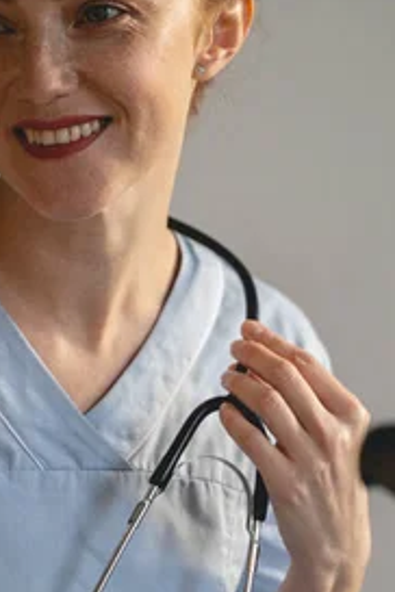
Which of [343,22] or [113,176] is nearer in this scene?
[113,176]

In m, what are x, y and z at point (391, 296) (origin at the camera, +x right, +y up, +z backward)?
(0.24, 0.00, -1.89)

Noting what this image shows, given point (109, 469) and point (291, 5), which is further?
point (291, 5)

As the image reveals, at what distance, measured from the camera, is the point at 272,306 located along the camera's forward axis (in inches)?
54.5

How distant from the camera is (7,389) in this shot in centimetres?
120

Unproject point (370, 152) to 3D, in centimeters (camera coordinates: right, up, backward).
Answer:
(21, 17, -187)

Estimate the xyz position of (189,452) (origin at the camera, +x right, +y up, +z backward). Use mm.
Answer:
(-6, -127, -1244)

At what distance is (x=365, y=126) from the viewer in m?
1.87

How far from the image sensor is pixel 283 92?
1.84 metres

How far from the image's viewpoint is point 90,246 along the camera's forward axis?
124 cm

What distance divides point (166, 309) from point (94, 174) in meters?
0.18

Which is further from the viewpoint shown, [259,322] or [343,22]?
[343,22]

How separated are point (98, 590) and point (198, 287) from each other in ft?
1.10

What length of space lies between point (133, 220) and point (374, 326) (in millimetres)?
688

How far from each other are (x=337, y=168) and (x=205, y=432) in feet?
2.22

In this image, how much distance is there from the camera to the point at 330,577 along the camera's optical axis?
1199 millimetres

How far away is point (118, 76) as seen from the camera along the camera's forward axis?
117 centimetres

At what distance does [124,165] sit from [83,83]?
0.07 meters

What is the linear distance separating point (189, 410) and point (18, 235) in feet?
0.66

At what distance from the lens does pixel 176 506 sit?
122 cm

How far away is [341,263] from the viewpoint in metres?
1.87
